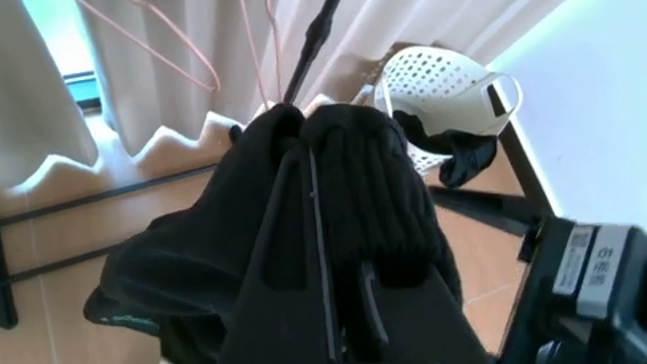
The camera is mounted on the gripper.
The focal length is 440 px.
**Question:** Relative to the camera, is the surface at (446, 175) farther off than the surface at (156, 48)? Return a boolean.
**Answer:** True

**Question:** I'm trying to tell which is farther from the camera, the surface at (499, 92) or the surface at (72, 251). Use a full sentence.
**Answer:** Comparing the surface at (72, 251) and the surface at (499, 92), the more distant object is the surface at (499, 92).

**Question:** How far off is the surface at (554, 52) from the surface at (538, 111)? Use a full sentence.
**Answer:** The straight-line distance between the surface at (538, 111) and the surface at (554, 52) is 0.20 m.

**Question:** How far back from the lens is the surface at (554, 52)? Use a full sentence.
**Answer:** From the look of it, the surface at (554, 52) is 1.44 m from the camera.

**Question:** What distance is there between the surface at (72, 251) and the surface at (596, 110)? Use a full sentence.
**Answer:** The surface at (596, 110) lies at a distance from the surface at (72, 251) of about 1.60 m.

**Question:** Tell me if the surface at (538, 111) is nearer to the camera than 1 m. Return a boolean.
**Answer:** False

**Question:** How far does the surface at (596, 110) lie from the point of view of this shot? Use a full sentence.
**Answer:** The surface at (596, 110) lies at roughly 1.36 m from the camera.

